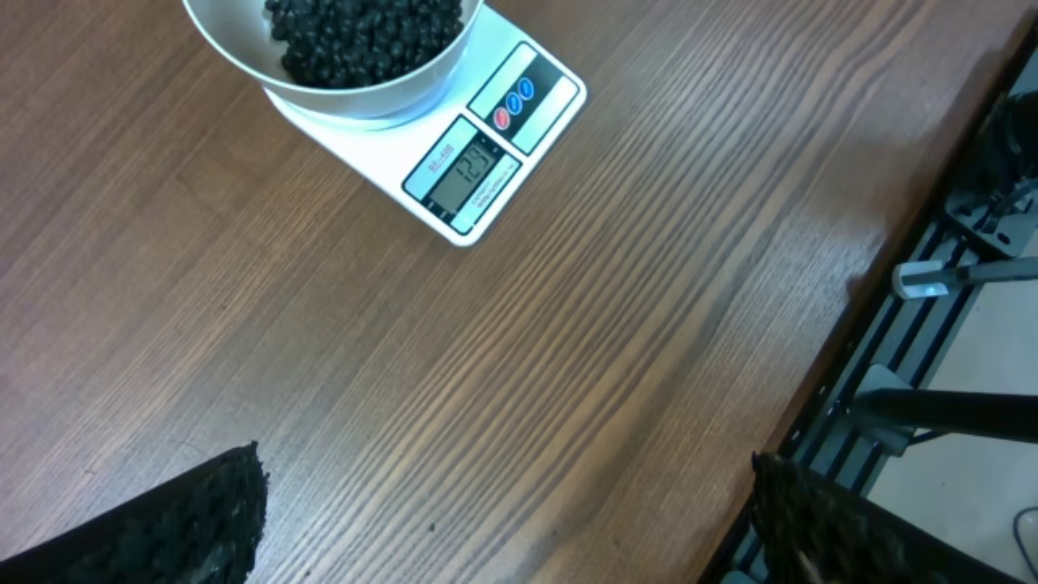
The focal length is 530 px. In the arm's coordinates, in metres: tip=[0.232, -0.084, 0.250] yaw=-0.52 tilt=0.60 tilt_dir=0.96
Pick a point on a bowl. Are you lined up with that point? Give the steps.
Bowl: at (247, 42)
Spot straight below the gripper: (493, 399)
Error right in the image ≈ -0.151 m
Error up in the image ≈ 0.210 m
Image right, in the arm's axes = (cos(yaw), sin(yaw)) = (cos(-0.52), sin(-0.52)) = (0.868, -0.497)
Image up, in the arm's axes = (-sin(yaw), cos(yaw)) = (0.497, 0.868)
Move = error right × image right + error up × image up = -0.151 × (0.868, -0.497) + 0.210 × (0.497, 0.868) = (-0.027, 0.257) m
Target = tip + move = (0.232, -0.084) + (-0.027, 0.257) = (0.205, 0.173) m
Distance to move = √((-0.027)² + 0.257²) = 0.258 m
Lined up (within 0.02 m)? 0.258 ≥ 0.02, so no
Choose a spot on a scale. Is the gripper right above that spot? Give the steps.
Scale: at (451, 153)
Spot straight below the gripper: (493, 399)
Error right in the image ≈ -0.032 m
Error up in the image ≈ 0.164 m
Image right, in the arm's axes = (cos(yaw), sin(yaw)) = (cos(-0.52), sin(-0.52)) = (0.868, -0.497)
Image up, in the arm's axes = (-sin(yaw), cos(yaw)) = (0.497, 0.868)
Move = error right × image right + error up × image up = -0.032 × (0.868, -0.497) + 0.164 × (0.497, 0.868) = (0.054, 0.158) m
Target = tip + move = (0.232, -0.084) + (0.054, 0.158) = (0.286, 0.074) m
Distance to move = √(0.054² + 0.158²) = 0.167 m
Lined up (within 0.02 m)? 0.167 ≥ 0.02, so no
